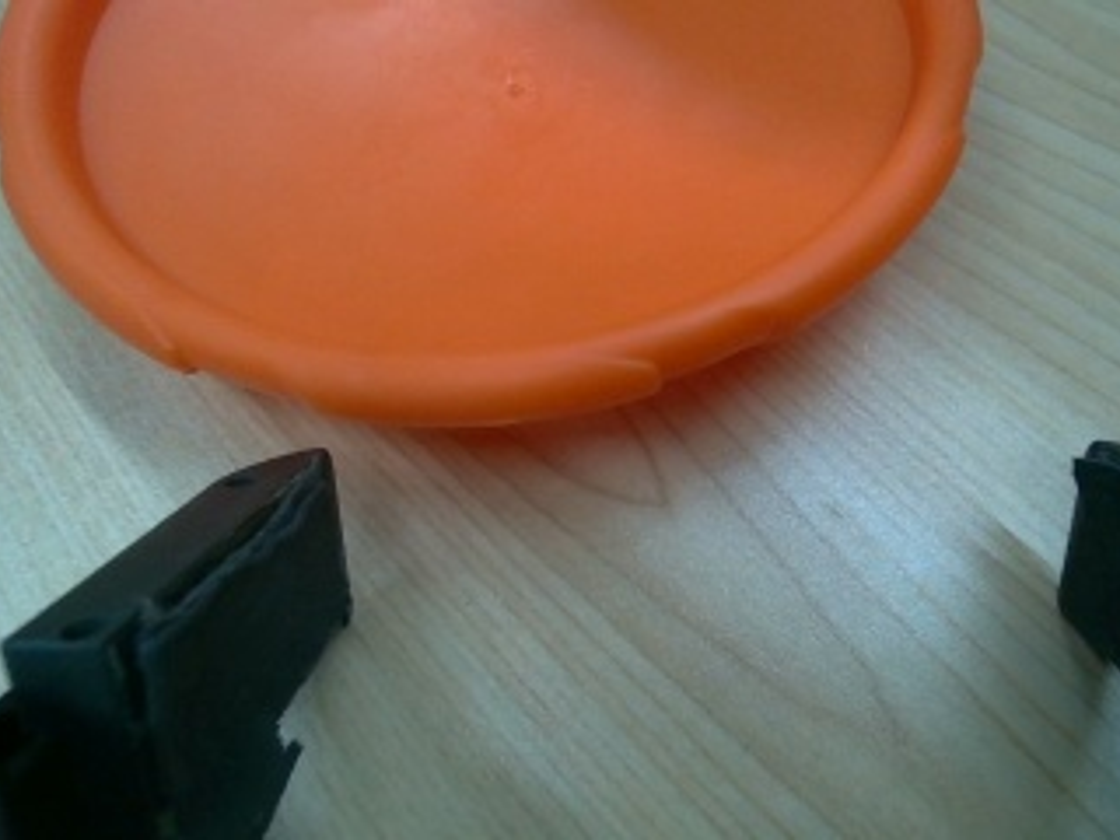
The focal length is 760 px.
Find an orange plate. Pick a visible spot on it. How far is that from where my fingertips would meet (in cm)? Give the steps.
Where the fingertips would meet: pixel (699, 464), depth ≈ 11.2 cm
Orange plate: pixel (495, 194), depth ≈ 10.8 cm
Ahead = object depth − fingertip depth = 10.8 − 11.2 = -0.4 cm
Right of the fingertips ≈ -2.9 cm
Down from the fingertips ≈ -3.8 cm
Distance = √(ahead² + right² + down²) = √((-0.4)² + (-2.9)² + (-3.8)²) = 4.8 cm
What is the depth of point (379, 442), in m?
0.108
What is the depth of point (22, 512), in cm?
10.3
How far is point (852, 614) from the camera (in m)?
0.097
